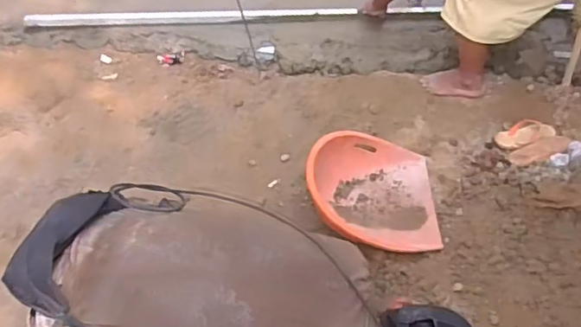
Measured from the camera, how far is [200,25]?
244.8 centimetres

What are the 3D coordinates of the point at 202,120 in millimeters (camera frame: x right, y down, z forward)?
(-337, -164, 2215)

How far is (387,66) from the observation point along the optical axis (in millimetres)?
2309

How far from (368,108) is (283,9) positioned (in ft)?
2.25

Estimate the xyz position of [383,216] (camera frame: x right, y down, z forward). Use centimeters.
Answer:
(29.3, 16.8, 181.8)

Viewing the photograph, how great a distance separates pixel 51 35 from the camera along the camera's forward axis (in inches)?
100.62

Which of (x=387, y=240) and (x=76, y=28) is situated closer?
(x=387, y=240)

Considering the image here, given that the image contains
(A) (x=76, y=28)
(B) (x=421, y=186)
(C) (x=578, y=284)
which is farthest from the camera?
(A) (x=76, y=28)

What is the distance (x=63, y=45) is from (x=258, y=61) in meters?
0.89

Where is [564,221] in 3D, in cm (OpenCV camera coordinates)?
(79.9, 16.8, 168.5)

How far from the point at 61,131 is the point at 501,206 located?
162.1cm

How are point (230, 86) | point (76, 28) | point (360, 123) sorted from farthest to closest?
point (76, 28) > point (230, 86) > point (360, 123)

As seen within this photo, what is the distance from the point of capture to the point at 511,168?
6.046 feet

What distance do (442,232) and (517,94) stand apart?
2.245 feet

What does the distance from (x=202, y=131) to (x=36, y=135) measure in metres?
0.64

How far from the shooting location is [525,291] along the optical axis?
1.67 metres

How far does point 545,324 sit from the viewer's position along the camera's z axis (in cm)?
162.4

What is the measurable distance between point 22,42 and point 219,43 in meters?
0.91

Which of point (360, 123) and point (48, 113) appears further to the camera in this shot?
point (48, 113)

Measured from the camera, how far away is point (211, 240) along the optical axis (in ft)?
2.96

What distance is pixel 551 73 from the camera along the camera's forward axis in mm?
2191

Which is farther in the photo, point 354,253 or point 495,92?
point 495,92

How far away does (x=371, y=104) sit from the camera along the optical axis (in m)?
2.12
